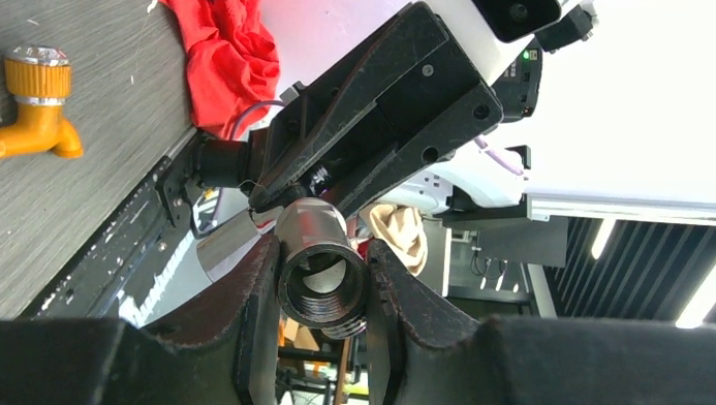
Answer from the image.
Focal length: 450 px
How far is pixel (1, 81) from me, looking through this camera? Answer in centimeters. 27.7 centimeters
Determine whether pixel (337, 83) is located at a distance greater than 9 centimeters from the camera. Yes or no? yes
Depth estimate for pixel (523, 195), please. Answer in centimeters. 53.8 centimeters
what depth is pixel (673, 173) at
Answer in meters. 0.852 meters
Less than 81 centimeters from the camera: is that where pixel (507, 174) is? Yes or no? yes
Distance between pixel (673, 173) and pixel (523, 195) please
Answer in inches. 19.6 inches
